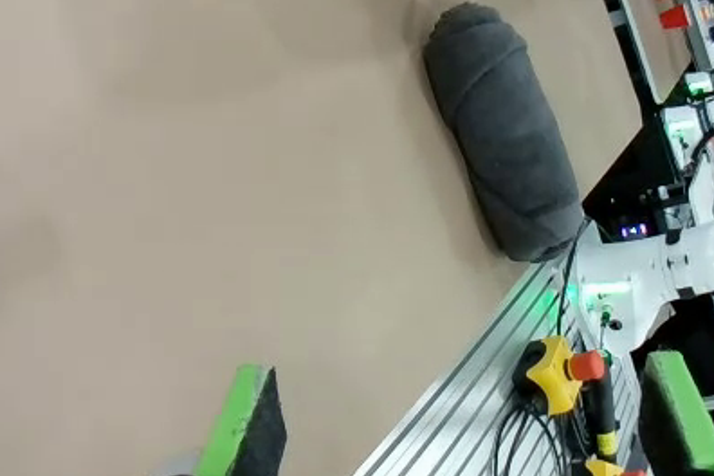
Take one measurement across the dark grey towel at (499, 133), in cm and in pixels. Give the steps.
Physical size ≈ 8.0 cm
Endpoints: (459, 149), (553, 112)
Size in pixels = √((553 - 459)² + (149 - 112)²) = 101 px
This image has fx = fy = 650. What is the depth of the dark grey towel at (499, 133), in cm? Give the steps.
Distance from the camera = focal length × physical size / size in pixels = 650 × 8.0 / 101 = 51.5 cm
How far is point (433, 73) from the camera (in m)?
0.498
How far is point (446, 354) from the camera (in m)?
0.436
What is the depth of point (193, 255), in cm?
28.3
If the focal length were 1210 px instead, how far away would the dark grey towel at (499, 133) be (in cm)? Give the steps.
Distance from the camera = focal length × physical size / size in pixels = 1210 × 8.0 / 101 = 95.8 cm
